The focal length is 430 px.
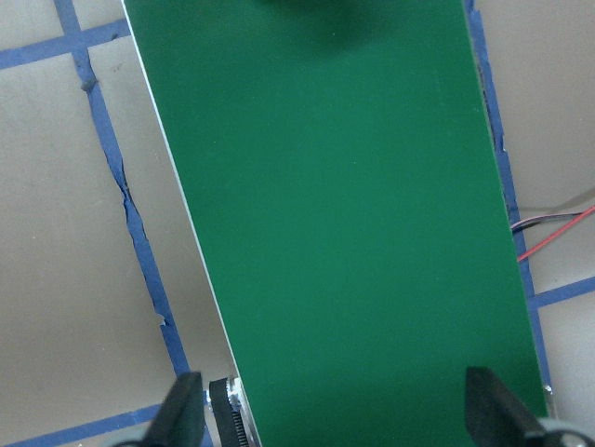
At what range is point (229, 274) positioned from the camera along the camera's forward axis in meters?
0.207

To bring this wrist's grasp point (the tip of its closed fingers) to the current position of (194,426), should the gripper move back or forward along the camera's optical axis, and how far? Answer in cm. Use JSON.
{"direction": "back", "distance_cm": 2.6}

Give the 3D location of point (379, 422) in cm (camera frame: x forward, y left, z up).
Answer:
(22.3, -4.1, -10.2)

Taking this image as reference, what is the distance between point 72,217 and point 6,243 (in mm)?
45

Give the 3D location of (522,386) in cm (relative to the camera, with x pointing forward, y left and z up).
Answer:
(22.4, -11.6, -8.5)

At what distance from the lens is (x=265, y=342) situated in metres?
0.213

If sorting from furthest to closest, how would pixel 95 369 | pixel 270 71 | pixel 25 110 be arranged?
pixel 95 369 → pixel 25 110 → pixel 270 71

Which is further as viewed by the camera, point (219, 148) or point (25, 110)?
point (25, 110)

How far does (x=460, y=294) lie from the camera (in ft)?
0.714

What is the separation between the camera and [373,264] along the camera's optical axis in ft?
0.701

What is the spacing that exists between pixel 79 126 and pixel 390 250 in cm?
20.0

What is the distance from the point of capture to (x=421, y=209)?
212 millimetres

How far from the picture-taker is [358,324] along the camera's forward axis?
0.216 metres

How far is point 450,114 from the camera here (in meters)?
0.207

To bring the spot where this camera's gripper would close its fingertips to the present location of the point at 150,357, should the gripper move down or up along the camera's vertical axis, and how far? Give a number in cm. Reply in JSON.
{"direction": "down", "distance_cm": 3.0}

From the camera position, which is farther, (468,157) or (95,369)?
(95,369)

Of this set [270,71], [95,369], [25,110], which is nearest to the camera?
[270,71]

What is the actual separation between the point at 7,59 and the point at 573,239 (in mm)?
376

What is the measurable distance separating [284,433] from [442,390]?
8.3 cm

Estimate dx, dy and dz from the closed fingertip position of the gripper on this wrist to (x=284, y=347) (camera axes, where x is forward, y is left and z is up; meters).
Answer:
(0.054, 0.019, -0.004)

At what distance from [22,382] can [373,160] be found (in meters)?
0.266

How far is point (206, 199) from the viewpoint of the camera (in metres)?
0.202

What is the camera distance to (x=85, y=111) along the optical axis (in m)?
0.263

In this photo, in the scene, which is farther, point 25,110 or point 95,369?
point 95,369

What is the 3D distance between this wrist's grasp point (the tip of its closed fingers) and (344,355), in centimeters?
5.9

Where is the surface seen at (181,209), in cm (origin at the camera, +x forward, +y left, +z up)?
(27.4, 7.4, 0.9)

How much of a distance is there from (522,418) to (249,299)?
0.129 m
